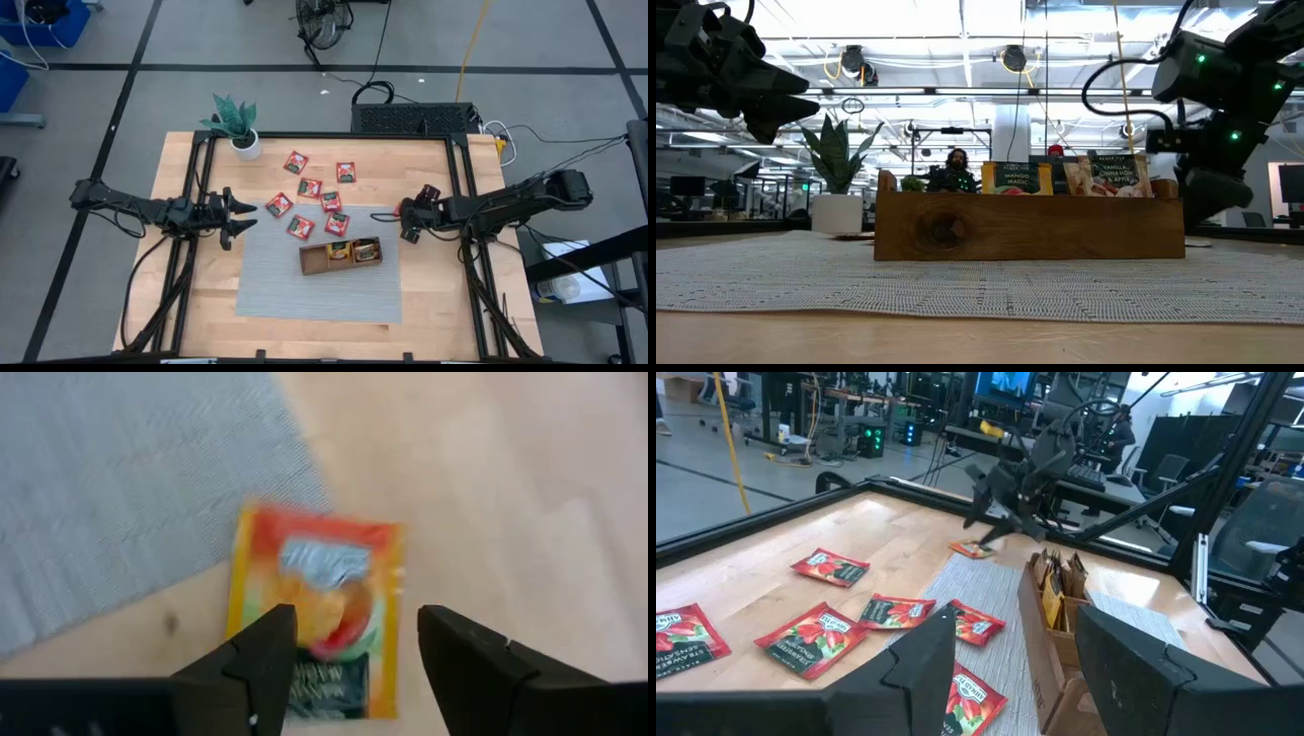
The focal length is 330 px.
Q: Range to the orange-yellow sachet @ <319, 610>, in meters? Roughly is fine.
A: 0.12
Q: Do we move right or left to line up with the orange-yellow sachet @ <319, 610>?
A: left
